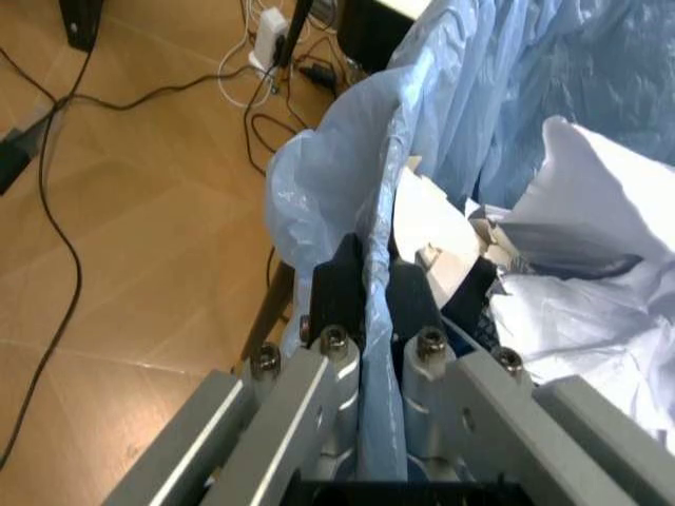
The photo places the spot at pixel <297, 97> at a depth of one hundred twenty-five centimetres.
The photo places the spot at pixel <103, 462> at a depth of sixty-nine centimetres.
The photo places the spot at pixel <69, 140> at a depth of eighty-nine centimetres.
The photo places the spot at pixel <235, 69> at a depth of one hundred eighteen centimetres.
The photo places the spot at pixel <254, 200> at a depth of one hundred three centimetres.
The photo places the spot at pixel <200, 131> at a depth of one hundred five centimetres.
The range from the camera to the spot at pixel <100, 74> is ninety-nine centimetres.
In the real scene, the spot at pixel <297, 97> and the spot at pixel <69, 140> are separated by seventy centimetres, point to point.
